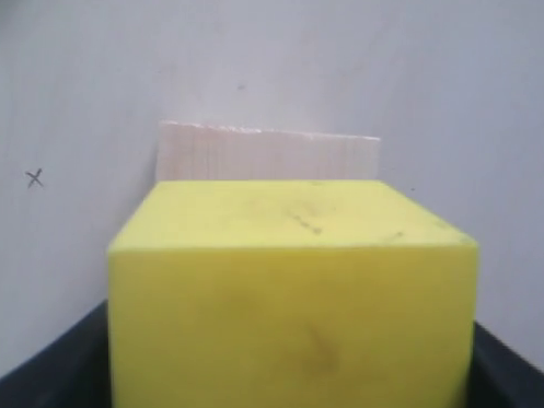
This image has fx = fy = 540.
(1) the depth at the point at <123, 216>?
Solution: 26.2 cm
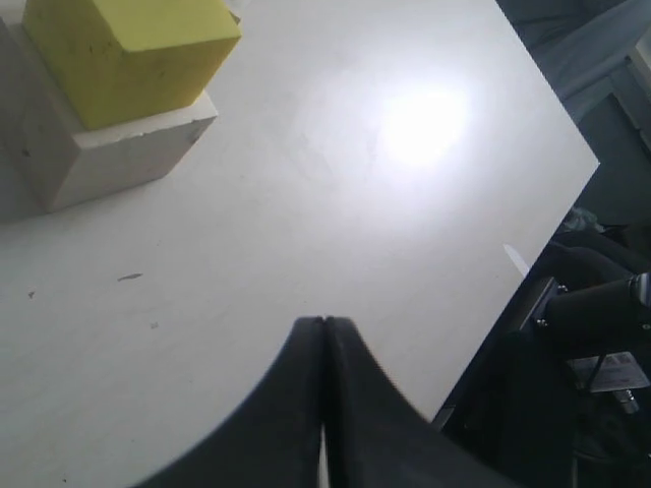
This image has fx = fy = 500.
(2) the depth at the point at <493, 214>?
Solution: 57.5 cm
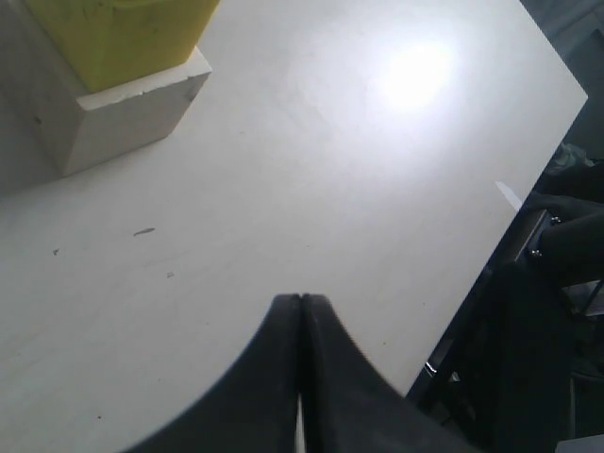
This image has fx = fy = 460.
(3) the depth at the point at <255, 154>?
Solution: 36.8 cm
